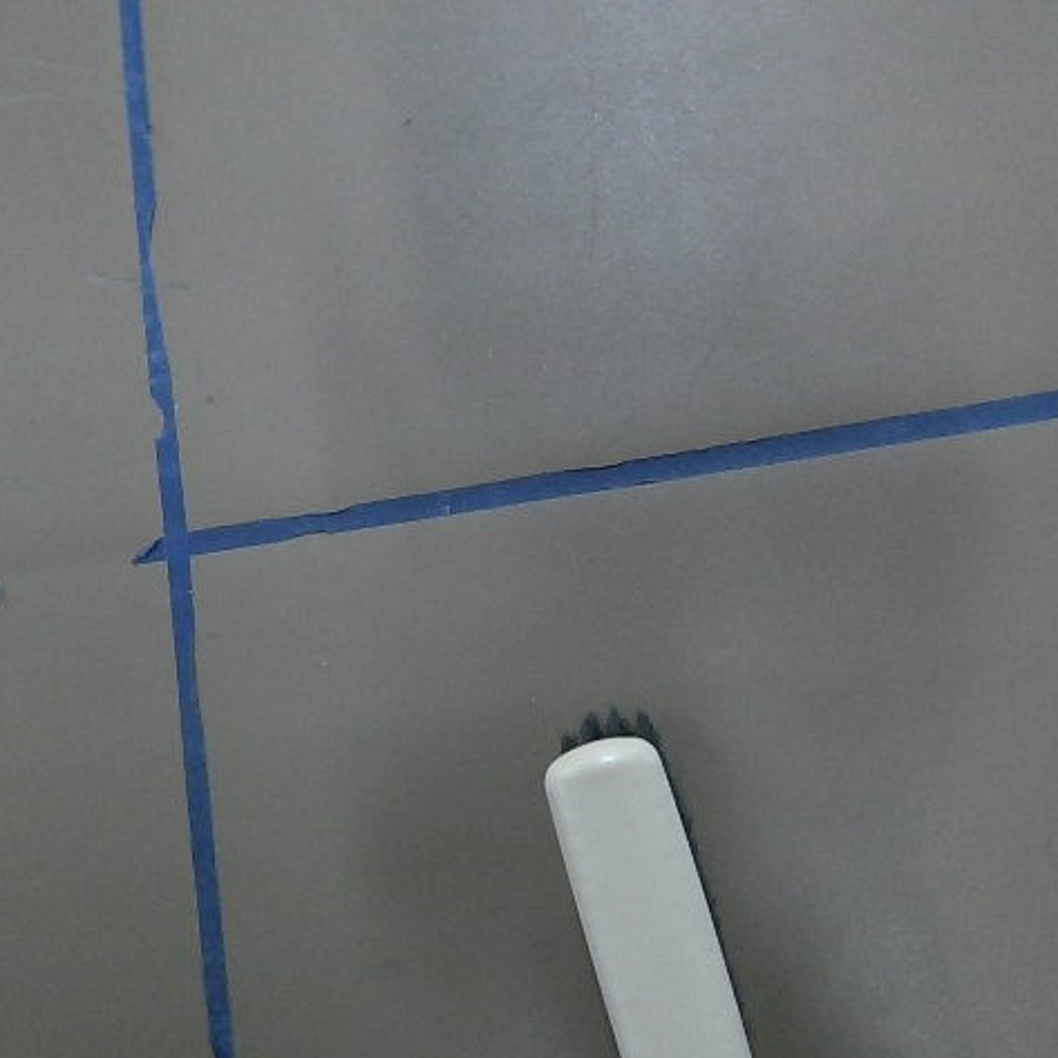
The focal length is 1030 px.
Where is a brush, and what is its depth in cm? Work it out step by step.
Pixel: (625, 837)
Edge pixels: (580, 920), (700, 886)
Span in the image = √((700 − 580)² + (920 − 886)²) = 125 px
True span ≈ 3.9 cm
Depth = focal length × true span ÷ span in the image = 1030 × 3.9 ÷ 125 = 32.1 cm
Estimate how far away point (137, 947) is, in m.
0.41
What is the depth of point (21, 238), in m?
0.44
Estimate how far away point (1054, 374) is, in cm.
36.6
